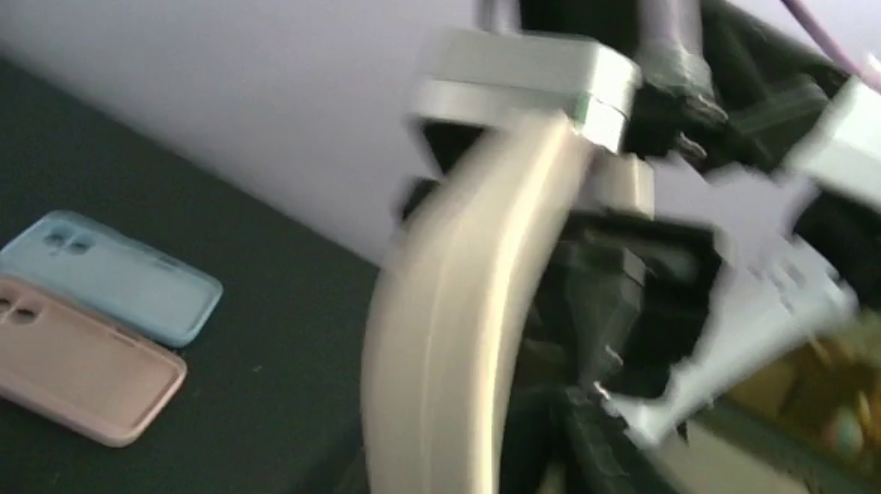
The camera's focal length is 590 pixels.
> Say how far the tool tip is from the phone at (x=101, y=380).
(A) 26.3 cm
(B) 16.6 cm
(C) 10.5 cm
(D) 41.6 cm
D
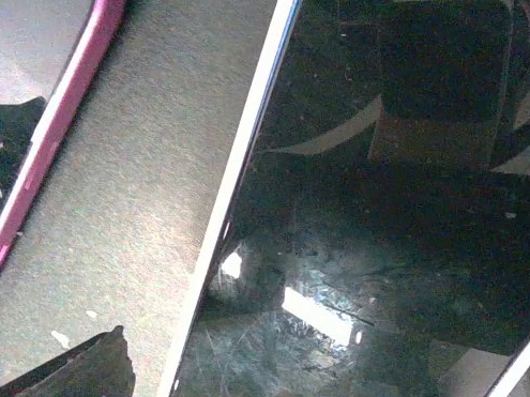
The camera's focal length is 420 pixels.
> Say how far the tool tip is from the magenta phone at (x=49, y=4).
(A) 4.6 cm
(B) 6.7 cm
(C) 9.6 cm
C
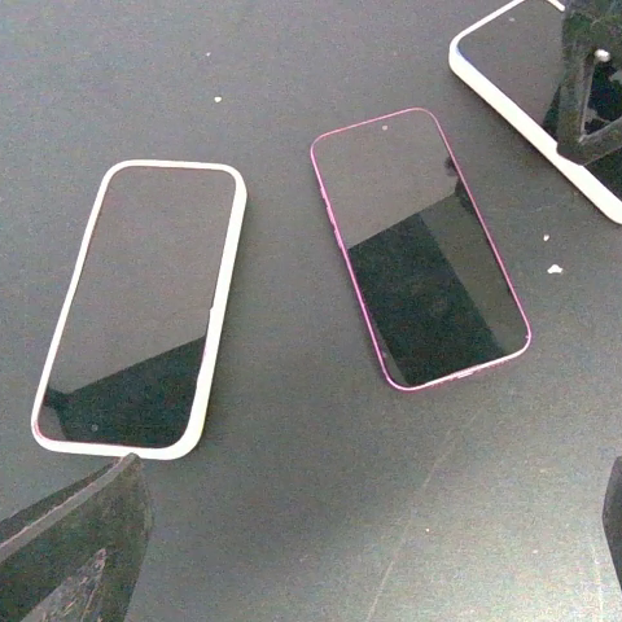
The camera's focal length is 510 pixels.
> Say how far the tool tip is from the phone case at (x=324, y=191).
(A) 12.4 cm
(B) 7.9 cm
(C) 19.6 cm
C
